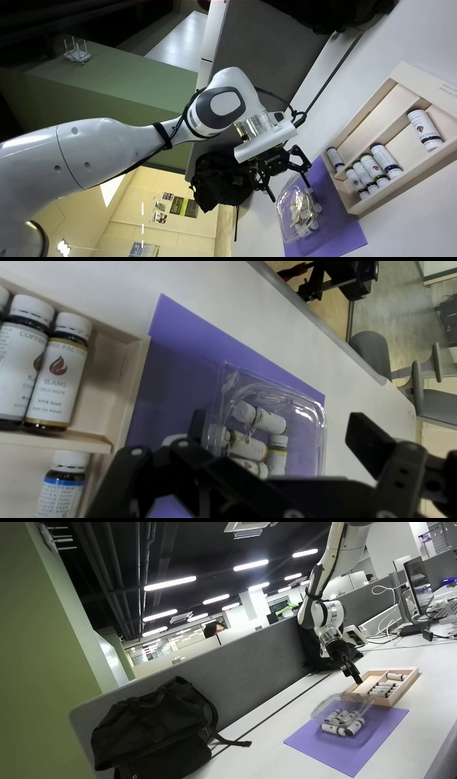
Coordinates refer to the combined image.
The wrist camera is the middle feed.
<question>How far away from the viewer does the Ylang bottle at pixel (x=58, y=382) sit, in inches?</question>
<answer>I'd estimate 6.6 in.</answer>
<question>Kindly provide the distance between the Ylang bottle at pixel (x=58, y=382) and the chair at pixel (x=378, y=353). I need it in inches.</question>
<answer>It's about 67.5 in.</answer>
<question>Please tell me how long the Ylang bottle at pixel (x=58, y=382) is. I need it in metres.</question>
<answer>Somewhere around 0.077 m.</answer>
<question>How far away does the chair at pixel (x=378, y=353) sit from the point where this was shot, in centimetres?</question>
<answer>Approximately 155.0 cm.</answer>
